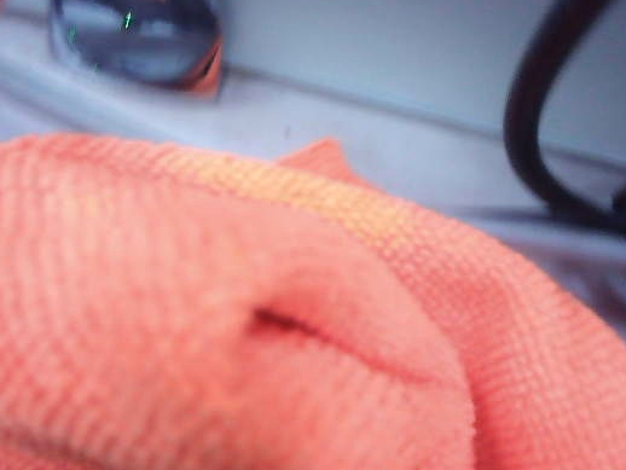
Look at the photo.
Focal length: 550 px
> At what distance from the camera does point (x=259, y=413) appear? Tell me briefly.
From the lens, point (x=259, y=413) is about 6.9 cm away.
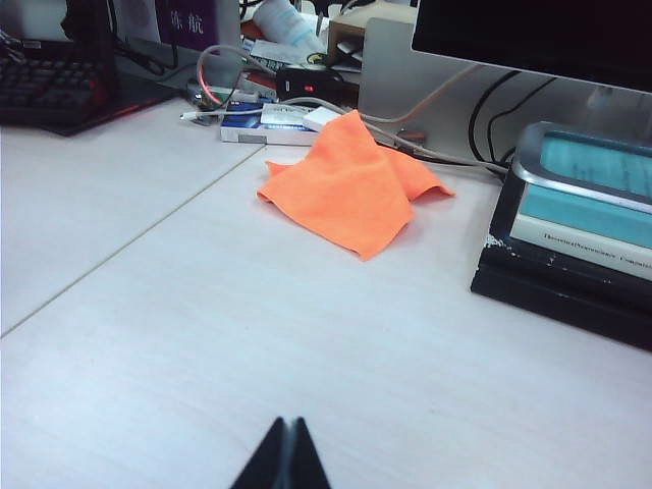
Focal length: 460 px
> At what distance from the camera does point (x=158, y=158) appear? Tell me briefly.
From the lens, point (x=158, y=158) is about 60.2 cm away.
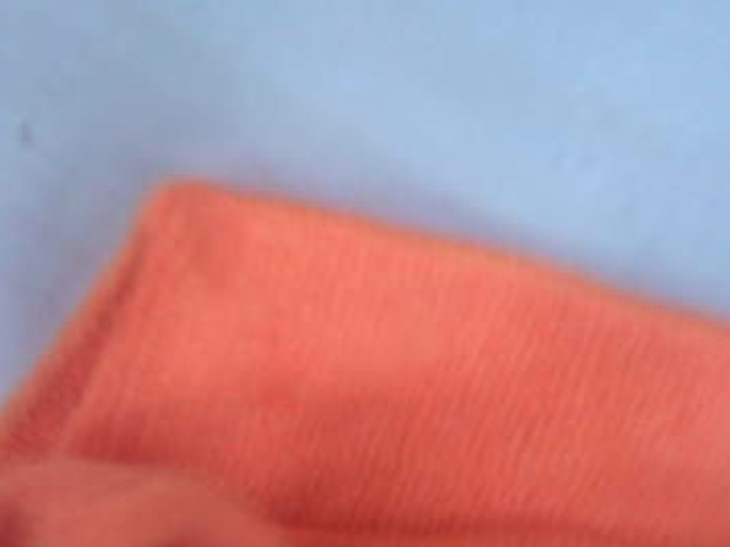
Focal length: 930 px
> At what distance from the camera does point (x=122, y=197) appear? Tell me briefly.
From the lens, point (x=122, y=197) is about 15.0 cm away.
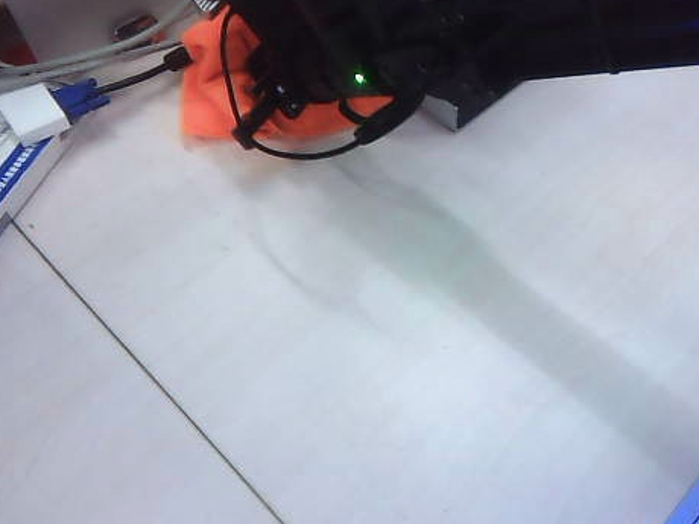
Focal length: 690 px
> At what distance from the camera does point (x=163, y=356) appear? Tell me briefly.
From the lens, point (x=163, y=356) is about 50.4 cm away.
